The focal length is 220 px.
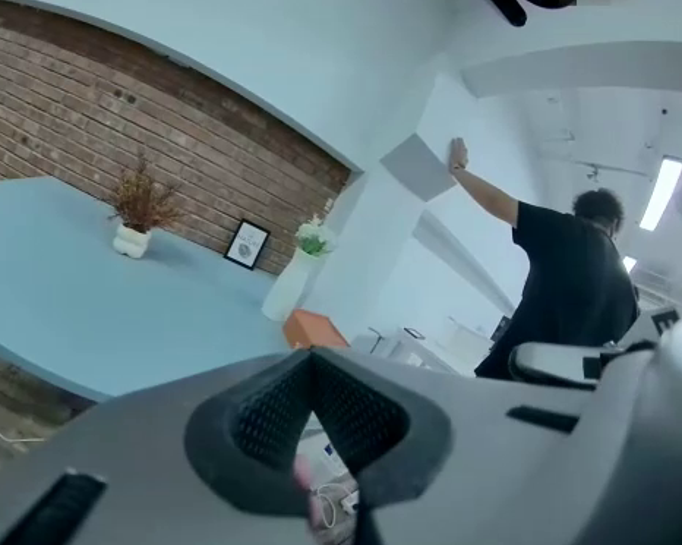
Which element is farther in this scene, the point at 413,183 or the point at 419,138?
the point at 413,183

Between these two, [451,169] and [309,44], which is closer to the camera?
[309,44]

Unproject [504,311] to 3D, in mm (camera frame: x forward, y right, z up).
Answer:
(3011, 2424, -631)

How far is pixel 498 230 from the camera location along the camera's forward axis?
1899mm

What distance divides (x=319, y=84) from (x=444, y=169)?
2.279 feet

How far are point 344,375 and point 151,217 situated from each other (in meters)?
0.64

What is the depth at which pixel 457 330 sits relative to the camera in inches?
59.47

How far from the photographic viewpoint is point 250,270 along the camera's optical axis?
960 mm

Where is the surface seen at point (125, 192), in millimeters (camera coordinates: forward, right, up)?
(390, -559, 191)

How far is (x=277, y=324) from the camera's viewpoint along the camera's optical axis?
26.17 inches

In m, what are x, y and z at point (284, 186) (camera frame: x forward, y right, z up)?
(0.958, -0.260, 0.400)

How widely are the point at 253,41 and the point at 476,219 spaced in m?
1.83

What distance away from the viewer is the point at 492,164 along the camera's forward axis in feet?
4.64

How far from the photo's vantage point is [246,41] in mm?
512

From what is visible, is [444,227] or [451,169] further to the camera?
[444,227]

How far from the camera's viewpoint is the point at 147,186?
42.4 centimetres

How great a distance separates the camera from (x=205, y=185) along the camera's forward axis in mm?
779

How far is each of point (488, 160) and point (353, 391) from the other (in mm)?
1876

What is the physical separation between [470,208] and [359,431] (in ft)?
5.96

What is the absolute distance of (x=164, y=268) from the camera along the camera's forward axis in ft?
1.75

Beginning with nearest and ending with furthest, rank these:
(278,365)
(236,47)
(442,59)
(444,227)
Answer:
(278,365)
(236,47)
(442,59)
(444,227)

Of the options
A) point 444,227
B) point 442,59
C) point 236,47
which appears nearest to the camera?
point 236,47

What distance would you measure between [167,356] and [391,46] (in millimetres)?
1500
